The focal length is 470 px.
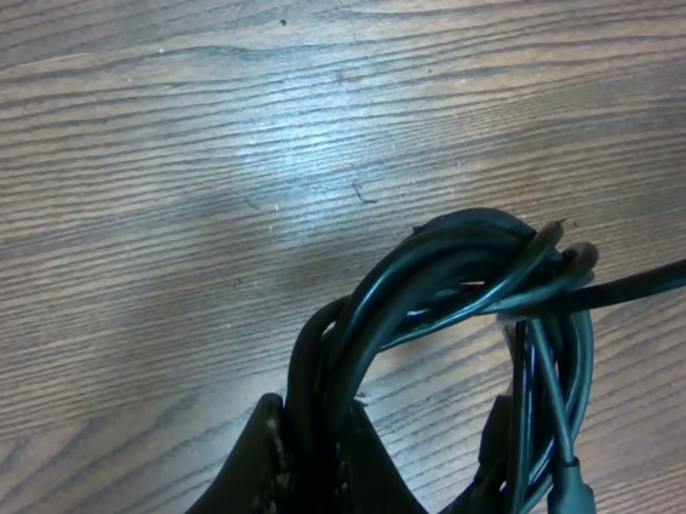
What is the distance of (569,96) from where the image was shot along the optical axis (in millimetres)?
246

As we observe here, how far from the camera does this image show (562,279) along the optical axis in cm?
11.0

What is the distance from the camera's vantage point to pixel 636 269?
262 millimetres

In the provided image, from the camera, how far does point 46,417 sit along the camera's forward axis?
21.1 cm

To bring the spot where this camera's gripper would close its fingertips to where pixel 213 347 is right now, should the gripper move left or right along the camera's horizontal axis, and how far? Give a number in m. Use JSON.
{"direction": "left", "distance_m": 0.058}

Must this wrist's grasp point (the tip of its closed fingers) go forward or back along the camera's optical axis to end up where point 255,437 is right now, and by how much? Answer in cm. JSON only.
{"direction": "back", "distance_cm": 2.2}

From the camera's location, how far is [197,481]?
0.746 feet

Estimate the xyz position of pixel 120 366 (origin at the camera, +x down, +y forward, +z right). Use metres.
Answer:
(0.052, 0.215, -0.106)

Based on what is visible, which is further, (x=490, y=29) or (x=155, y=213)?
(x=490, y=29)

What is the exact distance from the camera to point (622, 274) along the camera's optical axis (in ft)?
0.857

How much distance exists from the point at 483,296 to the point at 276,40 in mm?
169

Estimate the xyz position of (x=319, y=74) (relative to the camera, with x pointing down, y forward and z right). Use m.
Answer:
(-0.087, 0.220, -0.012)

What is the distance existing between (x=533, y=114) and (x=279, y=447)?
22.7 centimetres

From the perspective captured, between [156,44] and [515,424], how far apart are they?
20.9 centimetres

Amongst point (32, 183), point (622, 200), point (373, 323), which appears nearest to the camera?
point (373, 323)

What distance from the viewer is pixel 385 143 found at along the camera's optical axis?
0.753 feet

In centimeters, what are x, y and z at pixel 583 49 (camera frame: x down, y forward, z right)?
(-10.8, 24.5, 12.4)

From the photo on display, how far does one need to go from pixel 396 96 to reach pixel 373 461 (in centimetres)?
19.6

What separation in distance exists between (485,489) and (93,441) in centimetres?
18.2

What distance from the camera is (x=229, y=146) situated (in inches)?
8.48

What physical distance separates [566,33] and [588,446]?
22.5 cm

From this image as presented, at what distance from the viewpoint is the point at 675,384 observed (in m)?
0.274

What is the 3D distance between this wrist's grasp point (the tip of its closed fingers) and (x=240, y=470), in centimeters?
3.3

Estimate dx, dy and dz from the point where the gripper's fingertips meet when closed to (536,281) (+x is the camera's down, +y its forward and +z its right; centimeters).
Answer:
(-2.8, 1.4, 5.0)

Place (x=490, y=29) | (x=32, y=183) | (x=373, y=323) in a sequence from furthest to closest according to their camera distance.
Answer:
1. (x=490, y=29)
2. (x=32, y=183)
3. (x=373, y=323)

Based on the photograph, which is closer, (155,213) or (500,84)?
(155,213)

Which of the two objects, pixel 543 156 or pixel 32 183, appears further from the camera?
pixel 543 156
